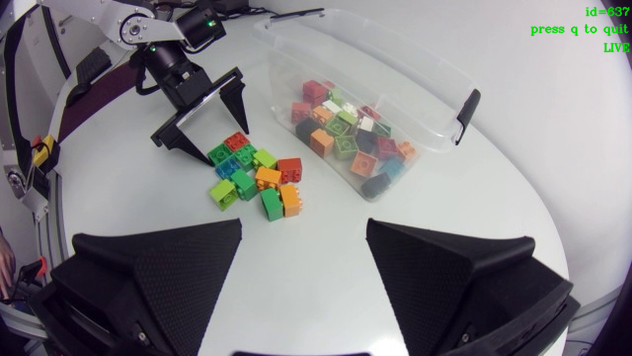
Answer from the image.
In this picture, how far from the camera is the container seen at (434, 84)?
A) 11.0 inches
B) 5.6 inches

A)

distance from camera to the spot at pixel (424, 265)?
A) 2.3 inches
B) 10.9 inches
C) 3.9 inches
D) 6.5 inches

A)

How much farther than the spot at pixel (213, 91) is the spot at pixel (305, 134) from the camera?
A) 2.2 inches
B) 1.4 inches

A)

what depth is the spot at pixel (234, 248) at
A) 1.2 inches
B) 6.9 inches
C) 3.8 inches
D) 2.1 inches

C)

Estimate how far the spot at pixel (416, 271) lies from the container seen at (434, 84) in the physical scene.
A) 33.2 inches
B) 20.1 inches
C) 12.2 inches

C)

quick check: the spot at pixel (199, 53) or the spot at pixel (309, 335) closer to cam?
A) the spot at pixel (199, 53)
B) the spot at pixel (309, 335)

B)

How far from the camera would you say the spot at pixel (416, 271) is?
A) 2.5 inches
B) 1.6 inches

A)

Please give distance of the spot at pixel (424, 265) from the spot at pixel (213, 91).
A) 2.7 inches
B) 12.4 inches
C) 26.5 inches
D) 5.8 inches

B)

